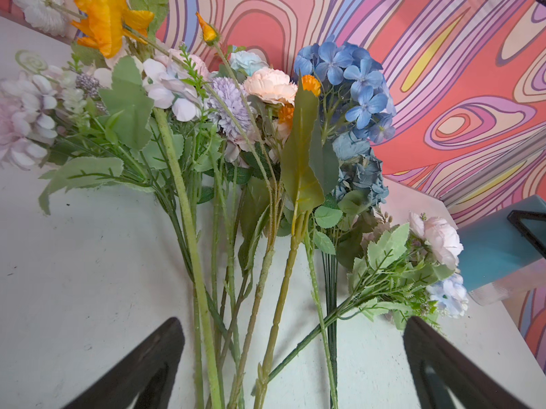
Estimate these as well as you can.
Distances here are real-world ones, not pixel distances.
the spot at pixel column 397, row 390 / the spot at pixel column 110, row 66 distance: 442 mm.
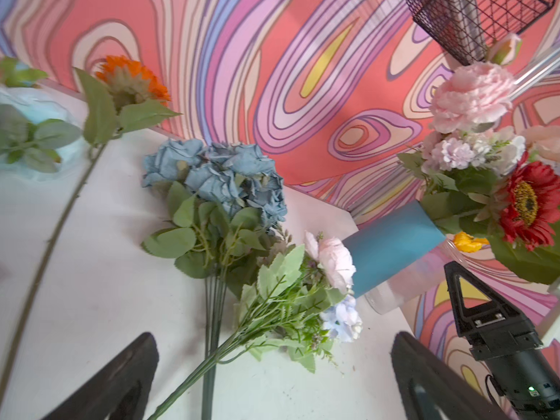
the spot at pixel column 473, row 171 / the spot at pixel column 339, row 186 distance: 445 mm.
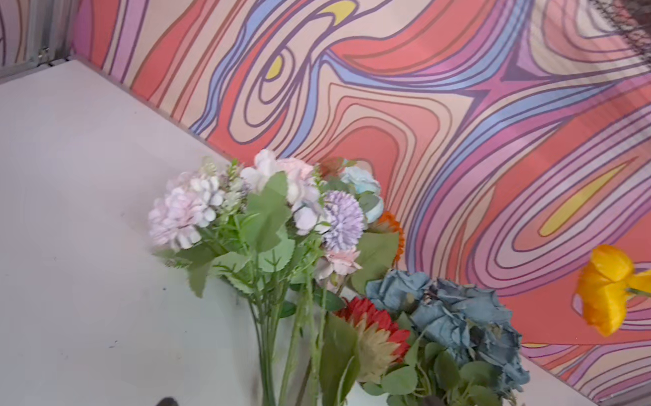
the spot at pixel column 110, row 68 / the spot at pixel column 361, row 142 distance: 373 mm.
